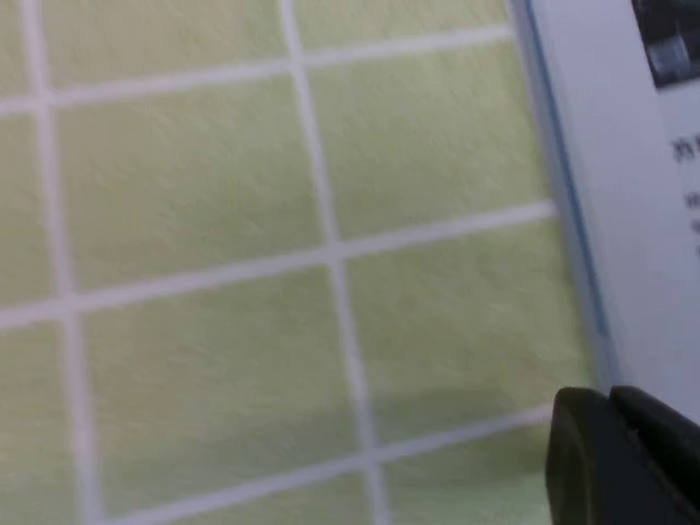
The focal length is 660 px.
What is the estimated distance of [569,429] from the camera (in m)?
0.104

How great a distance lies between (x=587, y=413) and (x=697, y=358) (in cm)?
8.4

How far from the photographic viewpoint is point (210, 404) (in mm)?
148

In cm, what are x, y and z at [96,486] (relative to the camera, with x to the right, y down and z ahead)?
(-5.3, 4.6, 14.2)

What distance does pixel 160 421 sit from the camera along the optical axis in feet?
0.483

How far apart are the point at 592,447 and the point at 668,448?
0.035 feet

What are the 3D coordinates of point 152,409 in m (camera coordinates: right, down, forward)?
(-0.043, 0.031, 0.147)

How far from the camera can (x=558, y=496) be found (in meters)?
0.110

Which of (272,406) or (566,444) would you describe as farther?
(272,406)

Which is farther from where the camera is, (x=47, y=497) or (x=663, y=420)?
(x=47, y=497)

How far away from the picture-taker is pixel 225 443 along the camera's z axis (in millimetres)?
147

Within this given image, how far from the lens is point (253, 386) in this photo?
0.150 m

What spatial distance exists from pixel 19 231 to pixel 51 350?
0.028 meters

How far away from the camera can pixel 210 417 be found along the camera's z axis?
0.147m

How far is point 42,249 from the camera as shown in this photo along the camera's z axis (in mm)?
151

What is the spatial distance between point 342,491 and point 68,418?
62 millimetres

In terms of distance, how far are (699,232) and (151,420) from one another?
143 millimetres

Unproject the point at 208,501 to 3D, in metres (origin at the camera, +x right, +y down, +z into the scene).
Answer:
(-0.030, 0.050, 0.144)

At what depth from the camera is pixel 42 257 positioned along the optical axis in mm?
150

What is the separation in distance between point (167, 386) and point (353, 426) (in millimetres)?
43
